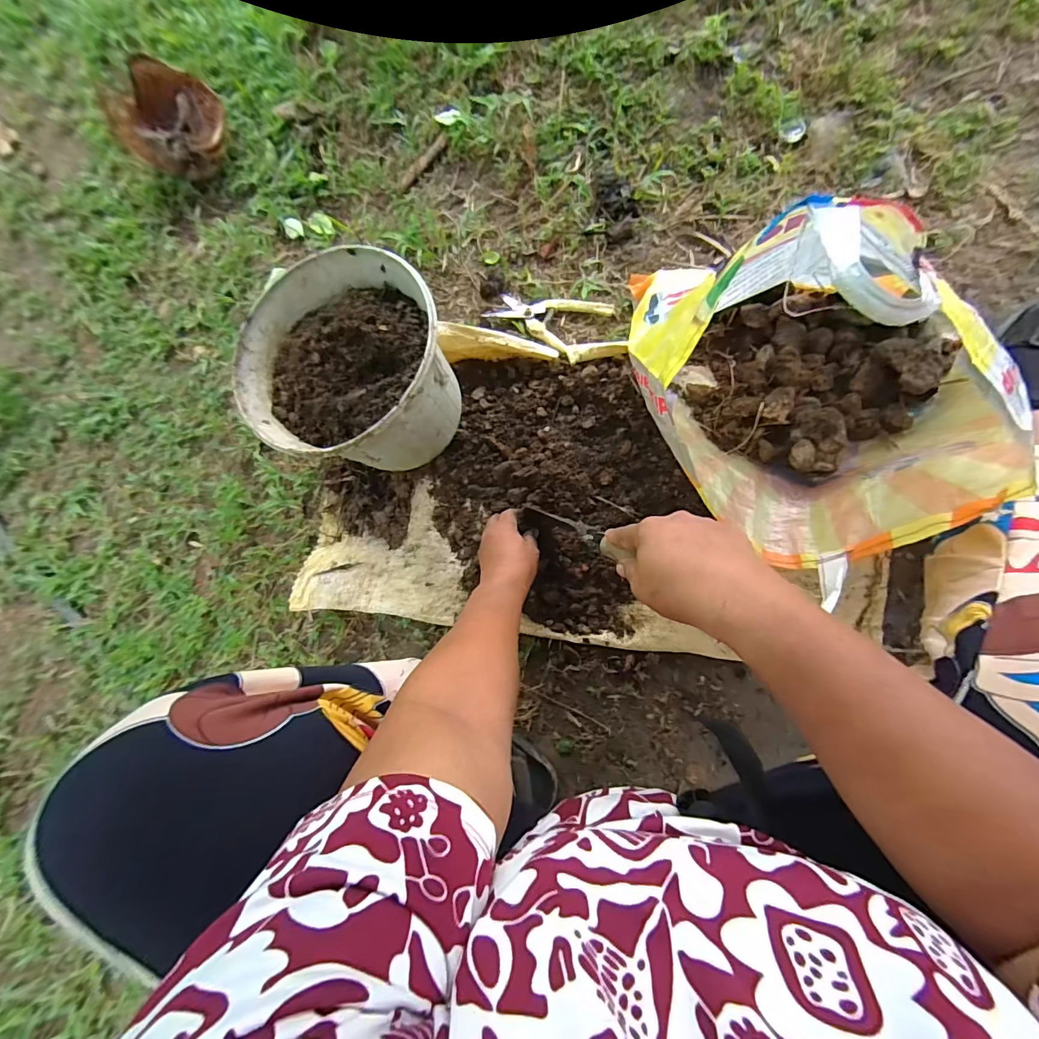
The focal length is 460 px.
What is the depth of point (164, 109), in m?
0.674
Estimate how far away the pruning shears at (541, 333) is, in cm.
64.8
